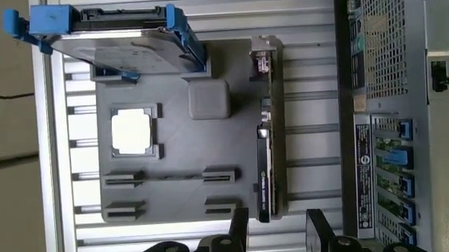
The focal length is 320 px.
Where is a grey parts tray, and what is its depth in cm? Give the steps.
Pixel: (194, 169)
Edges: (181, 76), (188, 220)
Size in pixels = √((188 - 181)² + (220 - 76)²) = 144 px
Real size ≈ 16.7 cm
Depth = focal length × real size / size in pixels = 320 × 16.7 / 144 = 37.1 cm
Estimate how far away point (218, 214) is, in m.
0.345
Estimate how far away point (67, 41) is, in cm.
22.0
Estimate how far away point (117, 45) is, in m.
0.236
